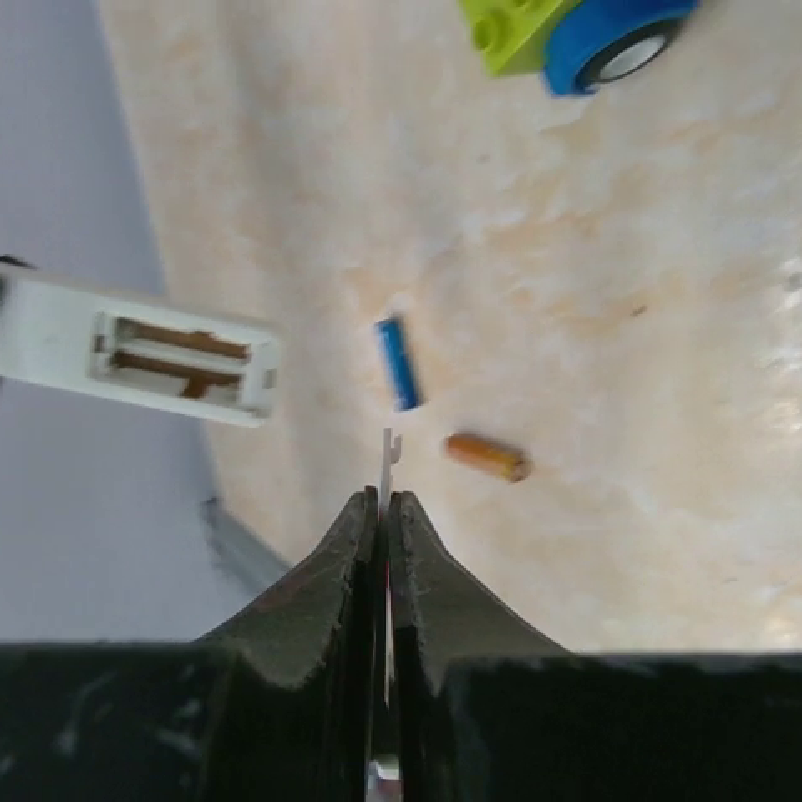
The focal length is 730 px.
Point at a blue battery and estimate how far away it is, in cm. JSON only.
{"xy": [398, 363], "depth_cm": 33.5}
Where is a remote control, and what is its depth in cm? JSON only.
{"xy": [132, 350], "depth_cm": 24.1}
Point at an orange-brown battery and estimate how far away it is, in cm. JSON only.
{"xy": [485, 455], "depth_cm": 30.0}
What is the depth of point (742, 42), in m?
0.172
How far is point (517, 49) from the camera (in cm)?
18.1
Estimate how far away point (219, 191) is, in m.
0.458
